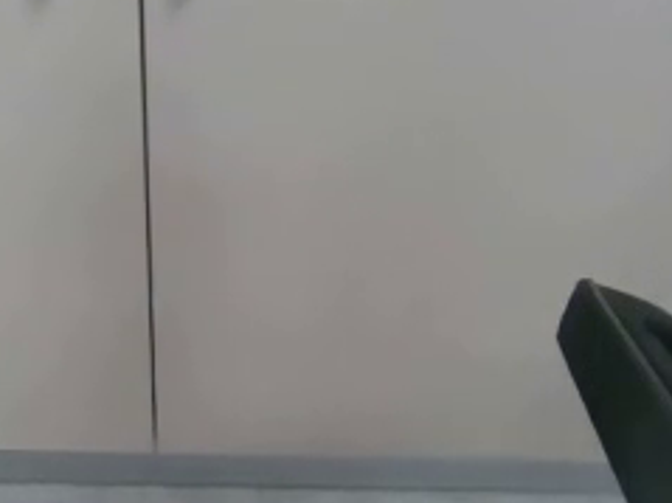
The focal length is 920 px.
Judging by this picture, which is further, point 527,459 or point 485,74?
point 527,459

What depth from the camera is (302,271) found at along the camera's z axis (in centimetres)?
71.2

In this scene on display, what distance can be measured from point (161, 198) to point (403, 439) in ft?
1.129

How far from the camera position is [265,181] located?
0.657 meters

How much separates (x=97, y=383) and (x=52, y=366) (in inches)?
1.67

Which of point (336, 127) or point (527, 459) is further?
point (527, 459)

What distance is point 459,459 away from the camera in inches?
36.63

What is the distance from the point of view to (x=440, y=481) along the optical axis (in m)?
0.967

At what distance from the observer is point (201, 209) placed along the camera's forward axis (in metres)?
0.665

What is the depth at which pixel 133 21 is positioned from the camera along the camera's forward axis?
571mm

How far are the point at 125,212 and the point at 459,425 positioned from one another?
37.2 centimetres

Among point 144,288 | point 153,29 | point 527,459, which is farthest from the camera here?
point 527,459

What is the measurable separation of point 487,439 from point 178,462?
0.301 meters

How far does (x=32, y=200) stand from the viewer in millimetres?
638

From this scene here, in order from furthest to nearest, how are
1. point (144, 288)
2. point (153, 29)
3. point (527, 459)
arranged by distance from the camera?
point (527, 459) → point (144, 288) → point (153, 29)

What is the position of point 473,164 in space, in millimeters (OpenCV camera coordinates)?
(91, -58, 669)

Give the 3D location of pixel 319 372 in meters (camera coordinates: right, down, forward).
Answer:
(-0.016, 0.103, 0.784)

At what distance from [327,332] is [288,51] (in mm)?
249

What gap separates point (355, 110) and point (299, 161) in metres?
0.052

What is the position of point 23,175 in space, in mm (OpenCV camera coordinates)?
(-217, -55, 624)

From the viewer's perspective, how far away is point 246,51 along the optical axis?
1.952 feet

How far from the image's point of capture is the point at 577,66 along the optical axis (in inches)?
24.95
